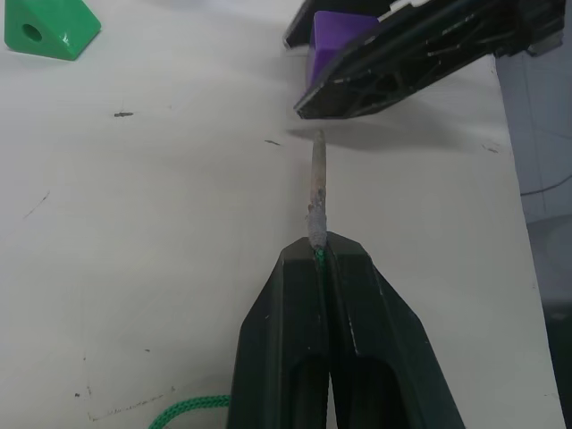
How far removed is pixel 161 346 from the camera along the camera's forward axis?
0.096 m

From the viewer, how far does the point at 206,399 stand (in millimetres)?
90

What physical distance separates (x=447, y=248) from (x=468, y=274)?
1.1 centimetres

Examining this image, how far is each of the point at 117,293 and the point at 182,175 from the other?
0.156ft

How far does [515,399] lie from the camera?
9.8cm

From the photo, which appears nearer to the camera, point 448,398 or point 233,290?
point 448,398

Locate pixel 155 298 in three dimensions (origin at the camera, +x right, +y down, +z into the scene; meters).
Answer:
(-0.039, 0.026, 0.103)

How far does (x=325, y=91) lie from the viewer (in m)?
0.131

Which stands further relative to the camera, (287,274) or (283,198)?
(283,198)

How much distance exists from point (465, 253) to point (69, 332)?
128 mm

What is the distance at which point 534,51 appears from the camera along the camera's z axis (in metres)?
0.122

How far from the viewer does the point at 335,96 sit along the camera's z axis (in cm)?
13.3

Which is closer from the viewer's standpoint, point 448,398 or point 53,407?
point 448,398

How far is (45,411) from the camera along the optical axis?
0.086 metres

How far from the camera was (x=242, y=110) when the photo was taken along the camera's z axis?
0.153 metres

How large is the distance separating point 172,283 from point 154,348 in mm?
19

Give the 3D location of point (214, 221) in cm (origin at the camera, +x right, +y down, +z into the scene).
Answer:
(-2.5, 0.3, 12.0)

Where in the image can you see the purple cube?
[340,37]
